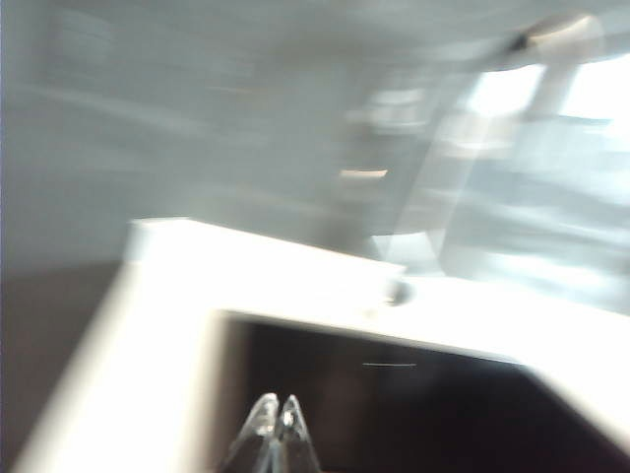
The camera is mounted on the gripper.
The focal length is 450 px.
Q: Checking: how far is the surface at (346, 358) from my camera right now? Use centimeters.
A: It's 57.0 cm away.
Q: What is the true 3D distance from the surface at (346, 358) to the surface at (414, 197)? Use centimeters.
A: Just about 27.1 cm.
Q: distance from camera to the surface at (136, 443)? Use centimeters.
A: The surface at (136, 443) sits about 30.2 cm away.
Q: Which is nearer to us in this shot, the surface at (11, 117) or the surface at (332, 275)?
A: The surface at (11, 117).
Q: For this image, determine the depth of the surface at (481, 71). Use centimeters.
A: I'd estimate 64.4 cm.
